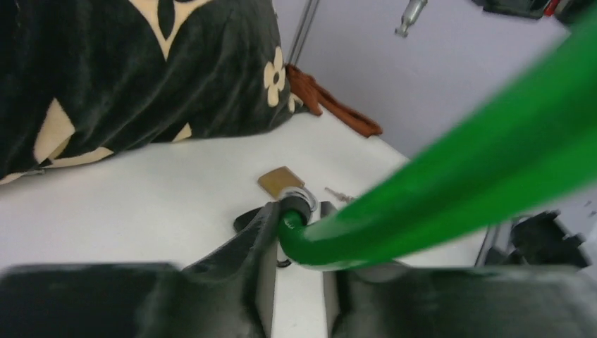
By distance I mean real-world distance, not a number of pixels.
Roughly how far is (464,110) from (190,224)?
677 millimetres

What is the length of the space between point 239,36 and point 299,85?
0.929 ft

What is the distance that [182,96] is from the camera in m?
0.457

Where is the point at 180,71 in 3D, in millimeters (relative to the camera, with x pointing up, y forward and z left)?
(138, 433, 168)

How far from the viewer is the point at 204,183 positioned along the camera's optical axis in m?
0.463

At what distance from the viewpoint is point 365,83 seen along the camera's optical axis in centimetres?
86.8

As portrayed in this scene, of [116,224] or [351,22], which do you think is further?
[351,22]

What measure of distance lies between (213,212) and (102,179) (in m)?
0.150

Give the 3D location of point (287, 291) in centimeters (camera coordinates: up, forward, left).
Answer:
(-15.0, 37.3, 1.4)

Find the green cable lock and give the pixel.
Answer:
(458,162)

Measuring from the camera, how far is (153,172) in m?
0.447

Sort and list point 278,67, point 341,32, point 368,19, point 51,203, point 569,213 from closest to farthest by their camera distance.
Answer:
point 51,203 < point 569,213 < point 278,67 < point 368,19 < point 341,32

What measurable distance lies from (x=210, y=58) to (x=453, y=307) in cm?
48.9

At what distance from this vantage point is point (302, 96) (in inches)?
29.54

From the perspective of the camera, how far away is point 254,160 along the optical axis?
0.551 metres

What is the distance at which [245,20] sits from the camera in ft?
1.649

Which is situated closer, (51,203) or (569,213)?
(51,203)

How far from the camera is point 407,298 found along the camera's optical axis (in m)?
0.033
